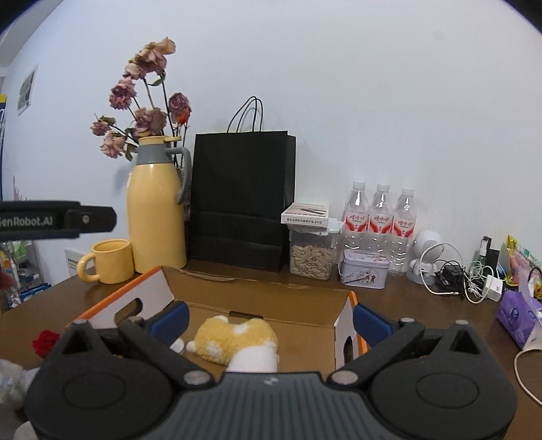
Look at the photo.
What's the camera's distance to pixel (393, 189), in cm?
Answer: Its depth is about 58.1 centimetres.
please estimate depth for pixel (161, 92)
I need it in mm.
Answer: Close to 673 millimetres.
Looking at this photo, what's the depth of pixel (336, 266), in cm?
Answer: Around 61.6 centimetres.
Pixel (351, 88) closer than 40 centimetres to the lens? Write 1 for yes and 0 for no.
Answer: 0
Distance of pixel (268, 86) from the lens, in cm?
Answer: Close to 59.0 centimetres.
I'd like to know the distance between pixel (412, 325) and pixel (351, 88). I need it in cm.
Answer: It comes to 64.6 centimetres.
